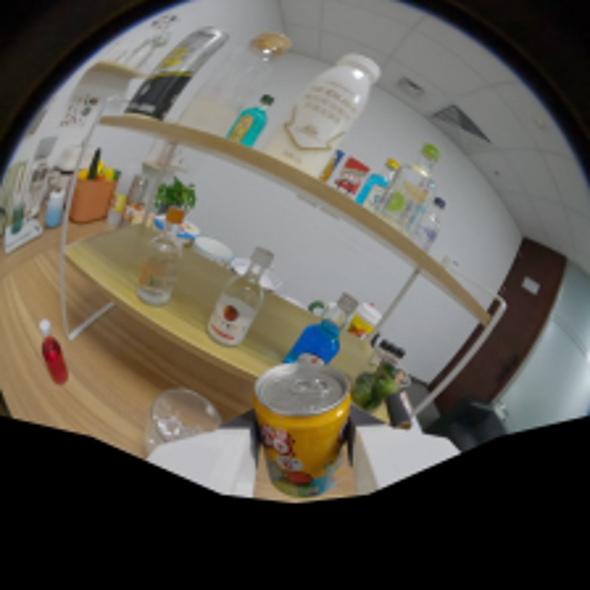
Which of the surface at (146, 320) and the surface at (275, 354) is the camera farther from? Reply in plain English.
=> Between the surface at (146, 320) and the surface at (275, 354), the greater distance from the camera belongs to the surface at (275, 354).
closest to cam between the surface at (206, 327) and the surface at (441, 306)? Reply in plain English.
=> Out of the surface at (206, 327) and the surface at (441, 306), closest to the camera is the surface at (206, 327).
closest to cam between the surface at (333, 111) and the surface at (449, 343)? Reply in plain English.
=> Looking at the surface at (333, 111) and the surface at (449, 343), what sits nearer the lens is the surface at (333, 111).
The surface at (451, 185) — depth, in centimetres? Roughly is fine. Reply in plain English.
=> From where the picture was taken, the surface at (451, 185) is about 165 centimeters away.
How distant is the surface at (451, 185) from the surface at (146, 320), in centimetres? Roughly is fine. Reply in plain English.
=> distance from the surface at (146, 320) to the surface at (451, 185) is roughly 248 centimeters
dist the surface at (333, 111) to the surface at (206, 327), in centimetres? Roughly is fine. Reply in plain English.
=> Measured in 3D, the distance from the surface at (333, 111) to the surface at (206, 327) is 23 centimeters.
